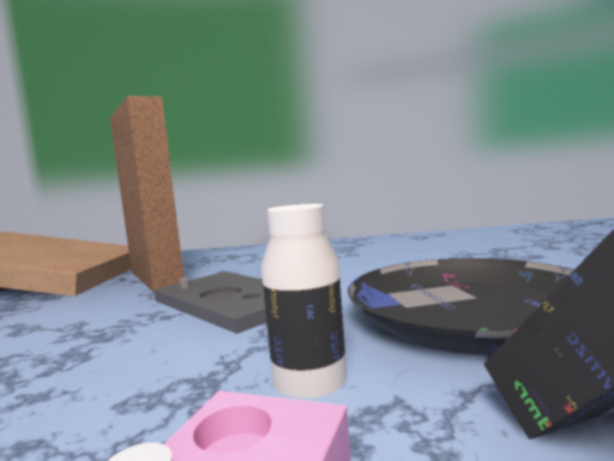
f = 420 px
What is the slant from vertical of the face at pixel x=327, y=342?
0 deg.
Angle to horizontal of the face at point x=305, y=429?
0 deg.
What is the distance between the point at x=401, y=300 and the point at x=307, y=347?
0.149 m.
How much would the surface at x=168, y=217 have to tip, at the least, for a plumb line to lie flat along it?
0 deg.
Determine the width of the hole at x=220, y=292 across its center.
0.039 m.
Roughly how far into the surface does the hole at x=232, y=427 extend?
0.011 m.
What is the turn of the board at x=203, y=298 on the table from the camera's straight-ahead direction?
42 deg.
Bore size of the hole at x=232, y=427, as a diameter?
0.027 m.
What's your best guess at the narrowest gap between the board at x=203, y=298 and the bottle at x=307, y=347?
0.072 m.
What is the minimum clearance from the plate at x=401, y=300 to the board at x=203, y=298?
0.040 m.
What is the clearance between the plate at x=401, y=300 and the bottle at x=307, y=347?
0.031 m.
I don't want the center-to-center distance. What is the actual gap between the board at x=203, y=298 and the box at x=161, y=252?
0.023 m.
